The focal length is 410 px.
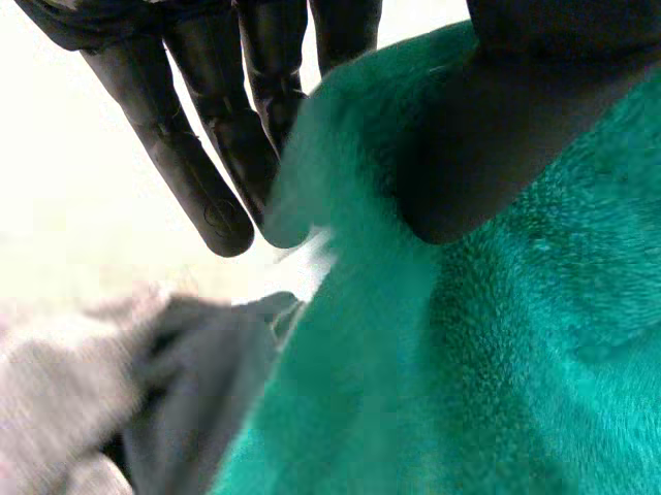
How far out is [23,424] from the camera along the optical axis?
251 millimetres

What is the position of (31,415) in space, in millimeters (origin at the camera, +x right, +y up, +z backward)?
(-190, -104, -254)

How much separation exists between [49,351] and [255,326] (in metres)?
0.141

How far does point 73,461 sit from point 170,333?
0.329 ft

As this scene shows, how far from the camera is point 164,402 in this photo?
0.276m

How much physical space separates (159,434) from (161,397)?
2.4 cm

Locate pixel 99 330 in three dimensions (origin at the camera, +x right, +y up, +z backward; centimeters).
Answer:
(-15.8, -5.4, -27.5)

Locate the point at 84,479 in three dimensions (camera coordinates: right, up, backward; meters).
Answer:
(-0.158, -0.147, -0.257)

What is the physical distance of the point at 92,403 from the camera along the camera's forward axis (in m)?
0.270

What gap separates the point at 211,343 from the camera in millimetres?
292

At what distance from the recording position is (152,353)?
279 mm

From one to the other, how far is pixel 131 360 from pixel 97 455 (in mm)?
67

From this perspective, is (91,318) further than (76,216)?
No

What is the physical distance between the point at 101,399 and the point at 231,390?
86 millimetres

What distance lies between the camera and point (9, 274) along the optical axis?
56.0cm

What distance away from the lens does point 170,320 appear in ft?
0.965

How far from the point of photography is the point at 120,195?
1.958 feet

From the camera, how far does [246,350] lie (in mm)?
313

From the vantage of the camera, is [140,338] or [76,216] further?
[76,216]

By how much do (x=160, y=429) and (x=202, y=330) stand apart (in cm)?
6.9
